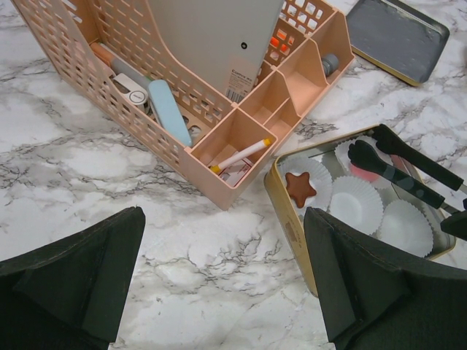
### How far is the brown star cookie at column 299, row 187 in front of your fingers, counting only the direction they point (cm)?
around 15.7 centimetres

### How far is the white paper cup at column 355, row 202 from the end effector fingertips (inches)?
around 12.0 inches

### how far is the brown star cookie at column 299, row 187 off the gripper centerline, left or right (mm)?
right 93 millimetres

